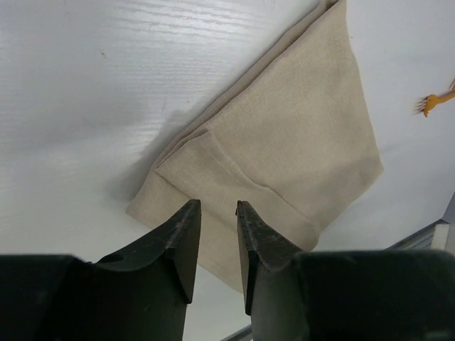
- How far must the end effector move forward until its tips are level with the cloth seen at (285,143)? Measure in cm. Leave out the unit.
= 10.8
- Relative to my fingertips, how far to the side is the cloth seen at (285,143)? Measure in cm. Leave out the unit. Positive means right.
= 5.9
